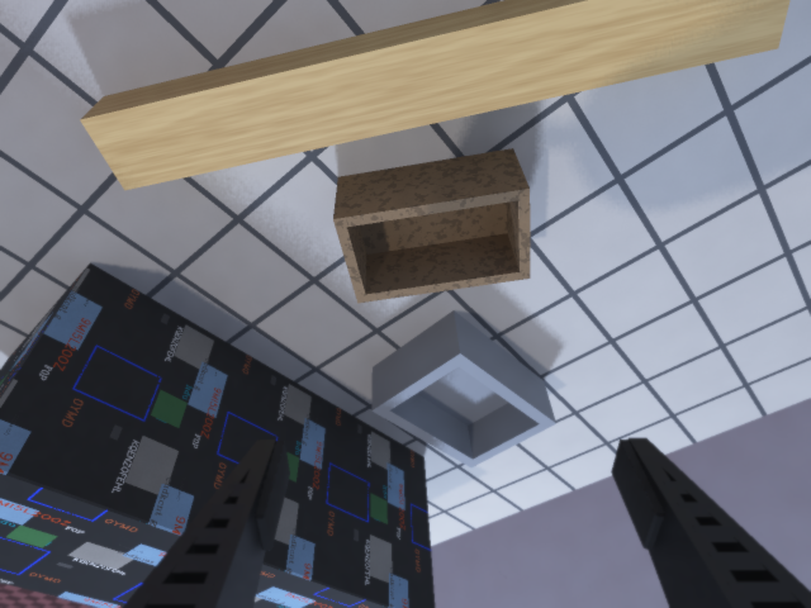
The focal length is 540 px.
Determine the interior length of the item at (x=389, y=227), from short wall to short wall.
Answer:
roughly 69 mm
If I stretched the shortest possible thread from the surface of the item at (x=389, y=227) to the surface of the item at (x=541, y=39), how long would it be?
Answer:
roughly 25 mm
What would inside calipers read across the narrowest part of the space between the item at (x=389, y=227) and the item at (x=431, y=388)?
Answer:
roughly 45 mm
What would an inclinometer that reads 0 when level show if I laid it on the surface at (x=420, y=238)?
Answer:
roughly 1 deg
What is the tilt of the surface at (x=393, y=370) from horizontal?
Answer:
roughly 90 deg
